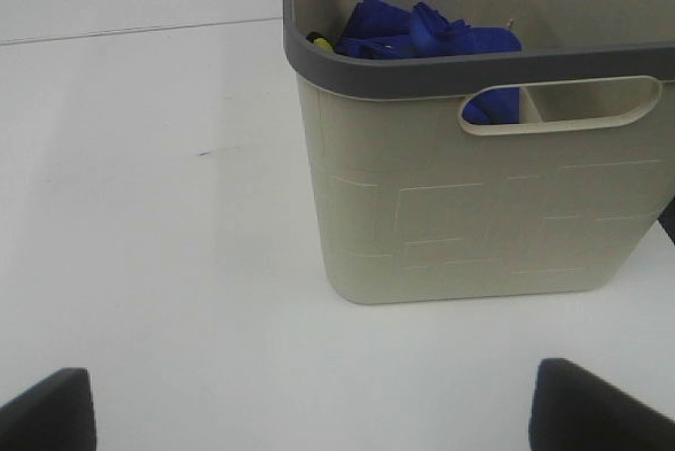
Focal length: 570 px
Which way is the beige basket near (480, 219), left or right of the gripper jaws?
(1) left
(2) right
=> 2
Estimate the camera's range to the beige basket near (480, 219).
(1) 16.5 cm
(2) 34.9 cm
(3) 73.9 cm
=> 2
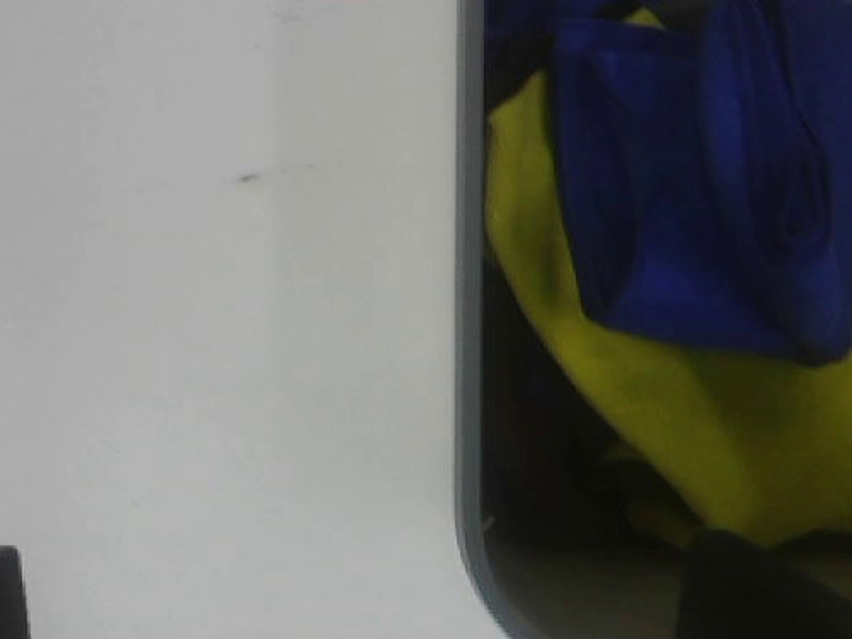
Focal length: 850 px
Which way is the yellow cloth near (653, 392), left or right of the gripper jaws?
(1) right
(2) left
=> 1
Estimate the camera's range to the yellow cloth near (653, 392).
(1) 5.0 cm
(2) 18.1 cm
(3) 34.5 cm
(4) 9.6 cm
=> 3
